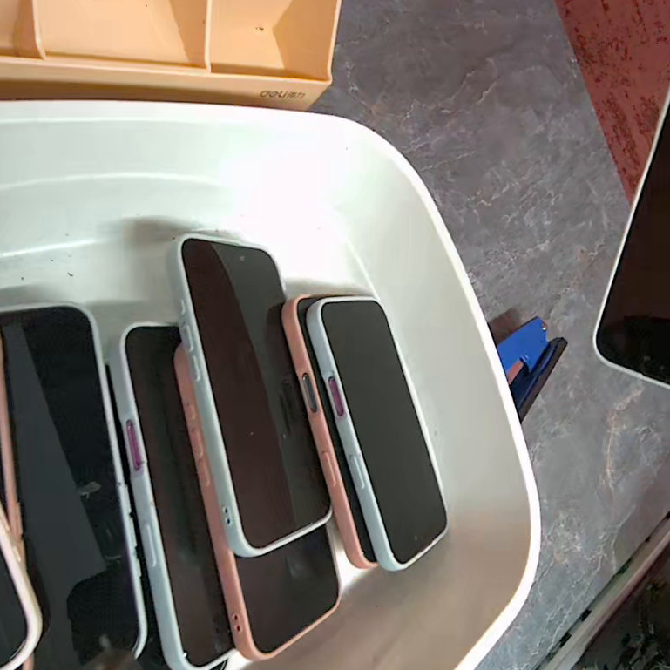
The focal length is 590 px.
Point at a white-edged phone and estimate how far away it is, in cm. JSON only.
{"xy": [263, 454], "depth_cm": 29.3}
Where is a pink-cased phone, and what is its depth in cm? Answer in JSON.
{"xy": [292, 309], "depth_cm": 33.0}
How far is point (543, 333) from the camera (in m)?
0.487
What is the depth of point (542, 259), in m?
0.553
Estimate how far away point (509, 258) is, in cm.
52.1
